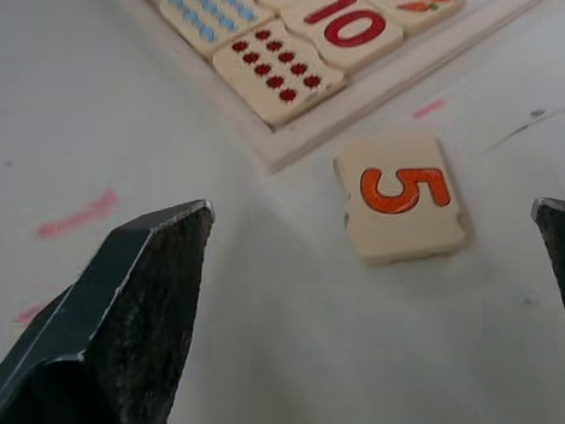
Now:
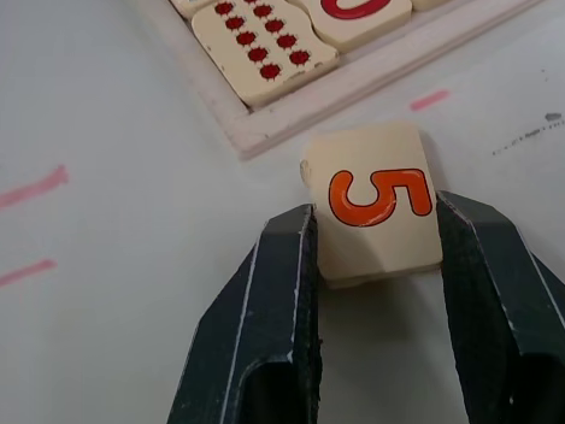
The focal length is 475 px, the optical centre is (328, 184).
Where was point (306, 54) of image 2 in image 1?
[317, 79]
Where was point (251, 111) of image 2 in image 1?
[274, 130]
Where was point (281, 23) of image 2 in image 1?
[292, 54]
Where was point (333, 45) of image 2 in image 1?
[339, 69]
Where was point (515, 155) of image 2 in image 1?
[508, 148]
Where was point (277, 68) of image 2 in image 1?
[294, 91]
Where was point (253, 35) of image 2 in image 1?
[269, 66]
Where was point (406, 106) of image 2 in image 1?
[409, 115]
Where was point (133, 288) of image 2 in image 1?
hidden
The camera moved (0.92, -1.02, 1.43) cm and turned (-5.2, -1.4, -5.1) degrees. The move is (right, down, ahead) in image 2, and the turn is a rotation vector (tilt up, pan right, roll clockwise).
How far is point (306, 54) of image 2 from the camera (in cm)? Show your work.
Match in image 1: (317, 79)
Lens distortion: small
Without the rotation = (317, 79) rotated by (5.2, 1.4, 5.1) degrees = (340, 33)
Disparity in x = 340 - 306 = 34 px
Pixels from centre = 340 - 328 = 12 px
Depth = (focal length * move right - pixels from centre * move ahead) / disparity = (475 * 0.92 - 12 * 1.43) / 34 = (437 - 17.16) / 34 = 419.84 / 34 = 12.3 cm
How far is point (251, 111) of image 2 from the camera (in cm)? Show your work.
Match in image 1: (274, 130)
Lens distortion: small
Without the rotation = (274, 130) rotated by (5.2, 1.4, 5.1) degrees = (292, 82)
Disparity in x = 292 - 251 = 41 px
Pixels from centre = 292 - 328 = -36 px
Depth = (focal length * move right - pixels from centre * move ahead) / disparity = (475 * 0.92 - (-36) * 1.43) / 41 = (437 - (-51.48)) / 41 = 488.48 / 41 = 11.9 cm
